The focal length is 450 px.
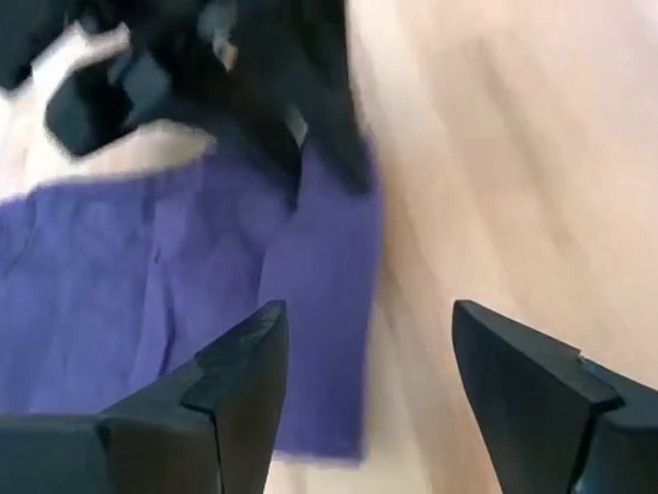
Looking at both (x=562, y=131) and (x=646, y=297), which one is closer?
(x=646, y=297)

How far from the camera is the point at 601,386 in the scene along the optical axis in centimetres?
6.5

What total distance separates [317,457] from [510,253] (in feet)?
0.349

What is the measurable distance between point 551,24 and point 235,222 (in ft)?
0.585

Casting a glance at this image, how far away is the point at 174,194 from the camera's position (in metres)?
0.225

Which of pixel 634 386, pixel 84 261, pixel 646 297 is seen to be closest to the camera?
pixel 634 386

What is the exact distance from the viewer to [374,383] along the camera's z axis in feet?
0.551

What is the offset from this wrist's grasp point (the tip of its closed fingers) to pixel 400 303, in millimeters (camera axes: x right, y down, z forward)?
(18, 3, 68)

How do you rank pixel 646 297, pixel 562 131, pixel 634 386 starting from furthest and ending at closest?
pixel 562 131
pixel 646 297
pixel 634 386

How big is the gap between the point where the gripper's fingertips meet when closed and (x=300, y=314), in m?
0.075

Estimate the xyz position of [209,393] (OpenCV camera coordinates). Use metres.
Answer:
(-0.017, 0.021, 0.062)

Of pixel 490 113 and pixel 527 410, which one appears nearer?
pixel 527 410

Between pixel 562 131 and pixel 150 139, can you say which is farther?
pixel 150 139

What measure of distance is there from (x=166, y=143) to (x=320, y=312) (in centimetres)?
13.6

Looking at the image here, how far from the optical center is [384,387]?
0.166 m

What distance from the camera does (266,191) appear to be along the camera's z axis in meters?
0.214

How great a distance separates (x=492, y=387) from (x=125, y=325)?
0.179m

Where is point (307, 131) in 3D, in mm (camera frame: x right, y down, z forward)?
(-9, -49, 190)

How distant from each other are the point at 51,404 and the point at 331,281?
0.474ft

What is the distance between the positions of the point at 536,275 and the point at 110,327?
0.191 metres

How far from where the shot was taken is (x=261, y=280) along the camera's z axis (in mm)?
197

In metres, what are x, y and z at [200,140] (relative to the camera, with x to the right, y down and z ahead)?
(-0.069, -0.057, 0.239)

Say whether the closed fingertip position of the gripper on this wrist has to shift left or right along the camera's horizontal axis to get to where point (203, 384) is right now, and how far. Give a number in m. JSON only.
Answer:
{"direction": "left", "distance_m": 0.029}

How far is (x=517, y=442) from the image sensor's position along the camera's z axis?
7.7 centimetres

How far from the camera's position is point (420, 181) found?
0.644ft

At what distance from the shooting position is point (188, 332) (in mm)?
197

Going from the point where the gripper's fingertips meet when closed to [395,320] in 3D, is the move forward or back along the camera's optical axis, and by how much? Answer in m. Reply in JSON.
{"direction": "forward", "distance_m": 0.066}
